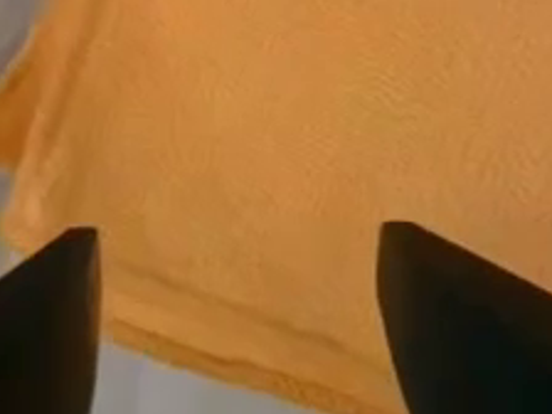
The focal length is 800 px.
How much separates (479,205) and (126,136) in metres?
0.072

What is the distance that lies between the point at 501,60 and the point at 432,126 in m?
0.017

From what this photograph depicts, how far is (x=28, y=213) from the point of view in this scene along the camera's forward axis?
0.578 ft

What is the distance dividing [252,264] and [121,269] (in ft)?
0.096

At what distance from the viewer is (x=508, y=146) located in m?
0.153

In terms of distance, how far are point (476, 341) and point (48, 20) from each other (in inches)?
4.85

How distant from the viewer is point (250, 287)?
0.170 m

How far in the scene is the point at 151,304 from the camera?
175 mm

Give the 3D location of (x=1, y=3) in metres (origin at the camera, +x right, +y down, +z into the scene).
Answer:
(-0.066, -0.049, 0.181)

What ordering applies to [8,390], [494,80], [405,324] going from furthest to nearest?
[494,80] > [405,324] > [8,390]

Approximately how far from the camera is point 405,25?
0.153 meters

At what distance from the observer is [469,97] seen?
153mm

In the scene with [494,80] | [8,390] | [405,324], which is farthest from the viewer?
[494,80]

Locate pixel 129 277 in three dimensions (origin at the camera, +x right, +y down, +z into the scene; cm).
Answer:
(-3.3, 1.5, 17.5)

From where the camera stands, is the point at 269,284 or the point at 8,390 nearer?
the point at 8,390

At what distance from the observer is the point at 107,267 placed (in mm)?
175

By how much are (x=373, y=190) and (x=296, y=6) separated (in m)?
0.039

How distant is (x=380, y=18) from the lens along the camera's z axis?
154 millimetres

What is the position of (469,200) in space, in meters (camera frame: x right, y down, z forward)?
(0.035, -0.002, 0.157)

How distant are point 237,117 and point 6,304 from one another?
9.3 cm

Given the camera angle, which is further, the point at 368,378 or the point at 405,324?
the point at 368,378

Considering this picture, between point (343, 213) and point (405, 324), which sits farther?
point (343, 213)

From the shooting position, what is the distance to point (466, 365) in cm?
8.6
